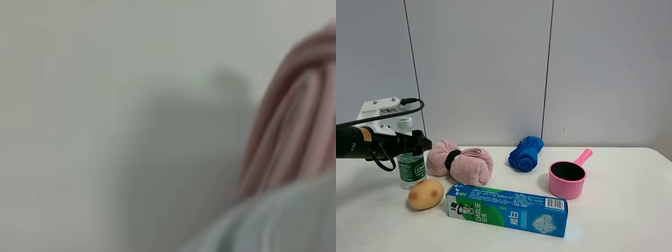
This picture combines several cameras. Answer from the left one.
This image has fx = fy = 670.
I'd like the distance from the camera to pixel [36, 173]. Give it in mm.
About 222 mm
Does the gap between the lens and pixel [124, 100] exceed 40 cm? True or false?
False
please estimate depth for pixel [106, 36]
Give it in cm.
About 26.0 cm
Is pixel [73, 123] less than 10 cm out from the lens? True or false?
False
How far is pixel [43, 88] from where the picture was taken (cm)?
About 24.1 cm
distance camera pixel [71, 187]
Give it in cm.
About 22.1 cm
